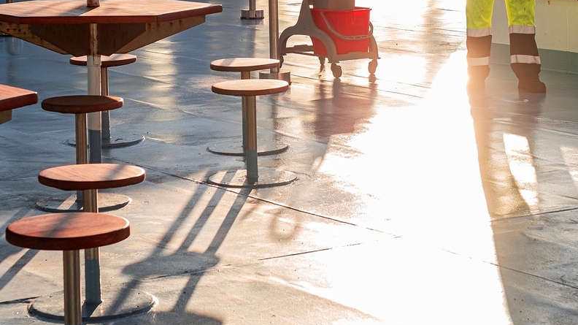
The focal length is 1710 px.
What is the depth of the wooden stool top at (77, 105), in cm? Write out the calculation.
Edges: (41, 104), (122, 104)
True size ≈ 32.2 cm
Size in the image = 122 − 41 = 81 px
Distance from the camera = focal length × true size ÷ size in the image = 1710 × 32.2 ÷ 81 = 679.8 cm
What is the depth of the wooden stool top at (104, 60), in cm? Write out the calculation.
Edges: (70, 63), (136, 59)
True size ≈ 35.1 cm
Size in the image = √((136 − 70)² + (63 − 59)²) = 66 px
Distance from the camera = focal length × true size ÷ size in the image = 1710 × 35.1 ÷ 66 = 909.4 cm
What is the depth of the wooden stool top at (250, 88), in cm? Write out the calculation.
Edges: (211, 89), (289, 86)
True size ≈ 36.1 cm
Size in the image = √((289 − 211)² + (89 − 86)²) = 78 px
Distance from the camera = focal length × true size ÷ size in the image = 1710 × 36.1 ÷ 78 = 791.4 cm
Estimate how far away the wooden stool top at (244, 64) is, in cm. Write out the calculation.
Edges: (210, 64), (279, 64)
True size ≈ 35.6 cm
Size in the image = 279 − 210 = 69 px
Distance from the camera = focal length × true size ÷ size in the image = 1710 × 35.6 ÷ 69 = 882.3 cm
